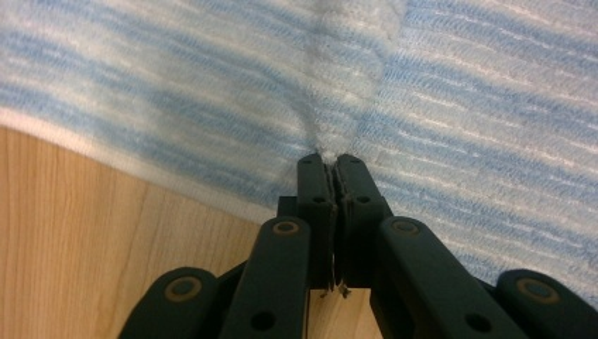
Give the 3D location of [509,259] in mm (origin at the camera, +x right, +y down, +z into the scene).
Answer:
(78, 33, 112)

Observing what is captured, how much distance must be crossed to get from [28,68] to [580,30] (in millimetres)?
194

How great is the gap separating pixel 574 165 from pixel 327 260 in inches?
3.65

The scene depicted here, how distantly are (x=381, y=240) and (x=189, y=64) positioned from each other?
0.090 metres

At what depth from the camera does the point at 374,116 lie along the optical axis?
108mm

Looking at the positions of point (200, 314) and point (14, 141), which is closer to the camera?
point (200, 314)

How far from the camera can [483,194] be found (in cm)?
10.9

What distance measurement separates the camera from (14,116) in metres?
0.122

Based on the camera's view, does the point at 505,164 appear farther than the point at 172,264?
No

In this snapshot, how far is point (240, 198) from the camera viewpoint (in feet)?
0.390

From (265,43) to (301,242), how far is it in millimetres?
73

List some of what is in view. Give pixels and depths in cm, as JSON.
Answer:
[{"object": "cloth", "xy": [332, 133], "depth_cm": 10.1}]

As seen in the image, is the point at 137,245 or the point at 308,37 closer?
the point at 308,37

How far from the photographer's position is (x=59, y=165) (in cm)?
12.4

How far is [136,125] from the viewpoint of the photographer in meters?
0.118

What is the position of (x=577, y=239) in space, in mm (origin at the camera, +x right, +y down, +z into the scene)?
(99, 25, 108)

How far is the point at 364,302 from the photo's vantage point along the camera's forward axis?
0.397 ft

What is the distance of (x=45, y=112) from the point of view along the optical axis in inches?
4.75
